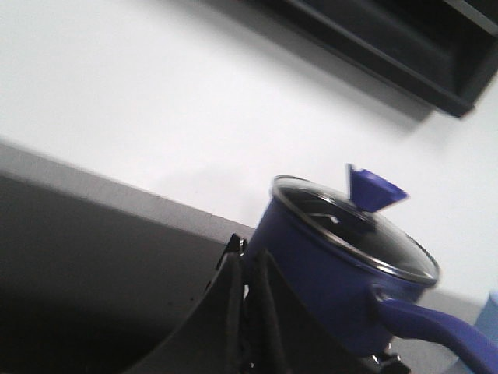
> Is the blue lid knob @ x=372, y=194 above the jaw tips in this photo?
Yes.
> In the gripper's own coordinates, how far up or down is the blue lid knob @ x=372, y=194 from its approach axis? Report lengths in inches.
The gripper should go 2.5 in down.
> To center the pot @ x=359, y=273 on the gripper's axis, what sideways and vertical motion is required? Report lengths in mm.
Shift 86 mm right and 104 mm down.
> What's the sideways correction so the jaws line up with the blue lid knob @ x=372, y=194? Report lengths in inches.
My estimate is 4.3 in right.
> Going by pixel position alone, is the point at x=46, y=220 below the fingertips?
No.
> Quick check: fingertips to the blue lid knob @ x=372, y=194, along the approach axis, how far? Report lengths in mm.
207 mm along the approach axis.
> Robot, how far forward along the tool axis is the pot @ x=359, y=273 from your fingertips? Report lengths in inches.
Roughly 5.9 in.
